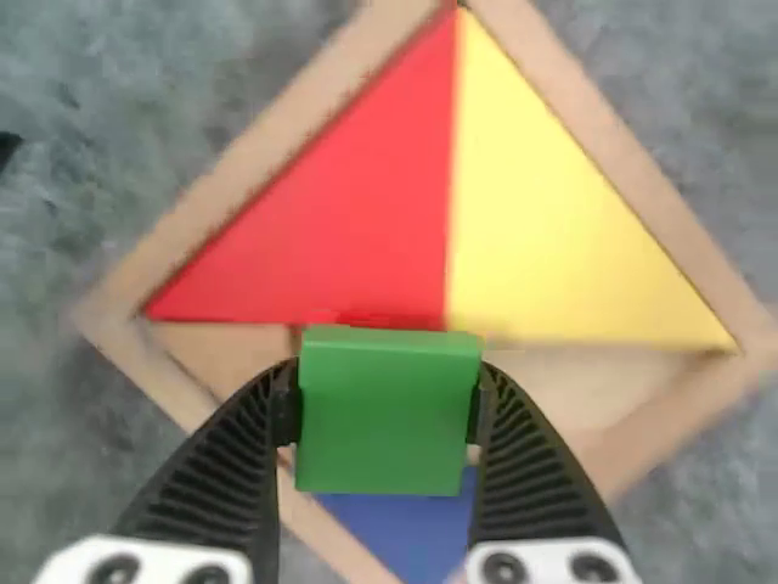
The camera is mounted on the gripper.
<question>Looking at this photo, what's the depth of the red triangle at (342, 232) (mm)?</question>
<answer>Around 125mm.</answer>
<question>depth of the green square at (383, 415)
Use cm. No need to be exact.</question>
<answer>The camera is 11cm from the green square at (383, 415).</answer>
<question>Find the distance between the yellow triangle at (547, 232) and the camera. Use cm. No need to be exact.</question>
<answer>The yellow triangle at (547, 232) sits about 13cm away.</answer>
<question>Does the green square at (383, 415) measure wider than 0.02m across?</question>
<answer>Yep.</answer>
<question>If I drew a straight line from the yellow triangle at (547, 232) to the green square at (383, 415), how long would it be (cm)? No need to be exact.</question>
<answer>Straight line: 6cm.</answer>
